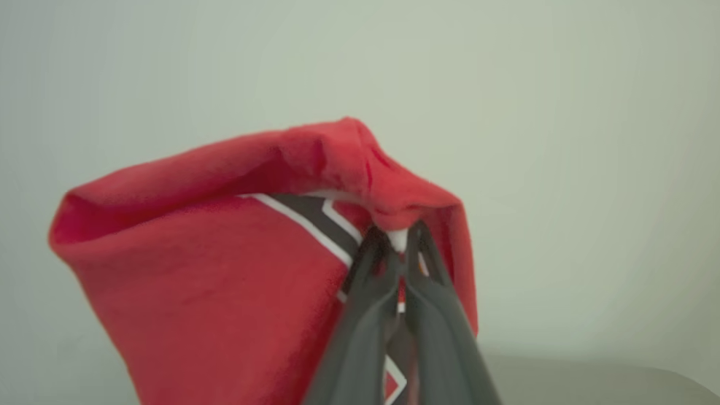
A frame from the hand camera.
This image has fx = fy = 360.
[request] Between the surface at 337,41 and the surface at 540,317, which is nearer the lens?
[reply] Between the surface at 540,317 and the surface at 337,41, the one that comes first in depth is the surface at 337,41.
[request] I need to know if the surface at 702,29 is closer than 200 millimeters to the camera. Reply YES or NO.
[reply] NO.
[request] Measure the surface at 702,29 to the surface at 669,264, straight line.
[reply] The Euclidean distance from the surface at 702,29 to the surface at 669,264 measures 396 millimeters.
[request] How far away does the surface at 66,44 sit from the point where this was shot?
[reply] The depth at the surface at 66,44 is 462 millimeters.
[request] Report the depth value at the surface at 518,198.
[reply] From the lens, the surface at 518,198 is about 574 millimeters away.
